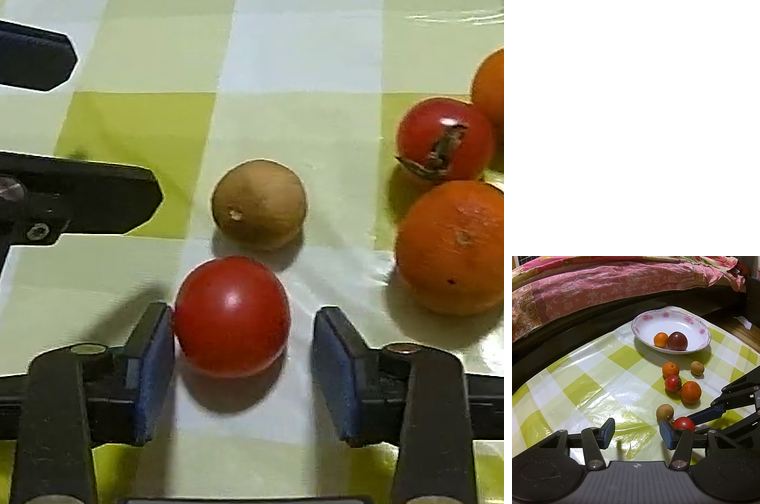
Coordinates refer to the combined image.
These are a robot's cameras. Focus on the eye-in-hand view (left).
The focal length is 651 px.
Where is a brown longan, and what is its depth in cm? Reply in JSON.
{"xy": [258, 204], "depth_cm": 17.3}
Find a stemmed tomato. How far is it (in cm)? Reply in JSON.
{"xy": [444, 140], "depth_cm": 16.4}
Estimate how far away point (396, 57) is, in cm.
21.5
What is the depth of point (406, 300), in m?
0.170
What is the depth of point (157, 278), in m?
0.189
